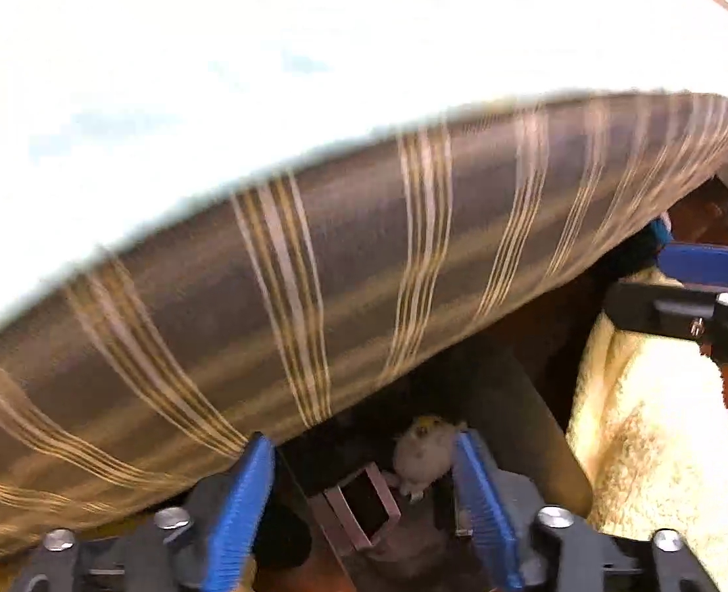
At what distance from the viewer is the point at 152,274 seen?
2.84 inches

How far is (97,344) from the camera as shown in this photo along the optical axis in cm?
7.2

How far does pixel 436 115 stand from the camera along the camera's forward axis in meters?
0.087

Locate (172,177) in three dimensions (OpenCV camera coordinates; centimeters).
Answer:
(-3.5, -2.2, 6.6)

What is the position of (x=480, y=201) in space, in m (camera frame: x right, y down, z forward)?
(0.033, -0.027, 0.110)

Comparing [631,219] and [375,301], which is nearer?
[375,301]

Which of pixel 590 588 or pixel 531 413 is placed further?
pixel 531 413

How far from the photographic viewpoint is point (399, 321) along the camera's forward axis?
135 millimetres

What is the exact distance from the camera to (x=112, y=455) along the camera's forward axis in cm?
10.4

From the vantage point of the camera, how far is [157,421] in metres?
0.103

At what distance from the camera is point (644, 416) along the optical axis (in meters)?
0.302

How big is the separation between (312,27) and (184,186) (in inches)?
1.63

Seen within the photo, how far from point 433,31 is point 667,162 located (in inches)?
6.99

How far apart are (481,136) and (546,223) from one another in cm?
5.8

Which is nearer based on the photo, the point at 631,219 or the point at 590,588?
the point at 590,588

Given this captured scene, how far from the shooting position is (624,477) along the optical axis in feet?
0.863

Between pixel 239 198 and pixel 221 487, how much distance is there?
6.6 centimetres
